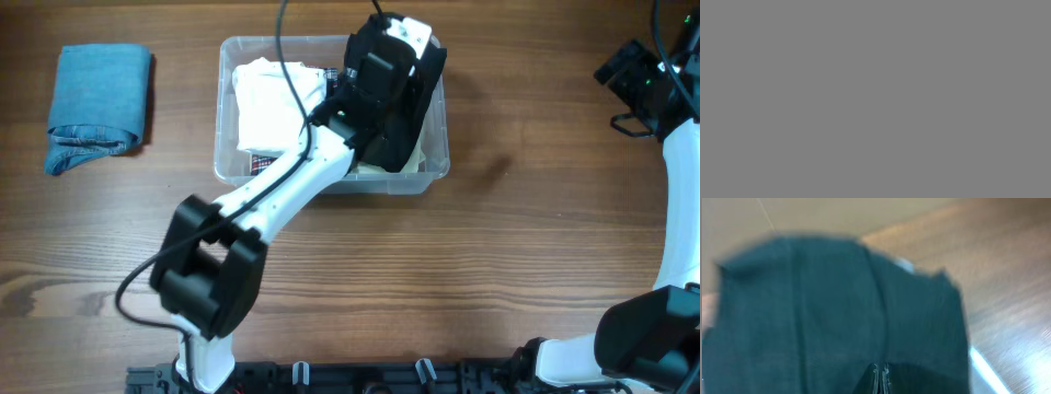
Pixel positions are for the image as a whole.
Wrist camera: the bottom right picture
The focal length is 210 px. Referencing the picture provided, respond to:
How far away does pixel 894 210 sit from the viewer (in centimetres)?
38.6

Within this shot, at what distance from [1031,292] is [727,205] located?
0.43 meters

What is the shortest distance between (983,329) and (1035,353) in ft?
0.22

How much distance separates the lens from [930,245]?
0.37 m

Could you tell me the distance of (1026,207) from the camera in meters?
0.41

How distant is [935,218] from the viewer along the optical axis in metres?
0.41

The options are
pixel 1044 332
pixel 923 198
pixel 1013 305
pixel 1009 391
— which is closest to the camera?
pixel 1009 391

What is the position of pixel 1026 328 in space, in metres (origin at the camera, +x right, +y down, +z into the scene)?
(0.203, 0.044, 0.280)

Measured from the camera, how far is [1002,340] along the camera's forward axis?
274 mm

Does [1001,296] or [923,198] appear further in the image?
[923,198]

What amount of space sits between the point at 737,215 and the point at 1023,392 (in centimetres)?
40.8

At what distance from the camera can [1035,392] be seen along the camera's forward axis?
0.24 m

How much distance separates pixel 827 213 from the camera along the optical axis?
1.081 ft

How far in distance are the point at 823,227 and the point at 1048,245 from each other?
1.255 ft

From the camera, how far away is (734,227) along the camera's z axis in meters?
0.28

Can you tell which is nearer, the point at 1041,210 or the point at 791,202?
the point at 791,202

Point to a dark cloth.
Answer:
(837, 324)

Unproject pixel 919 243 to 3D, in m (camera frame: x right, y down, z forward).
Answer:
(0.077, -0.094, 0.379)
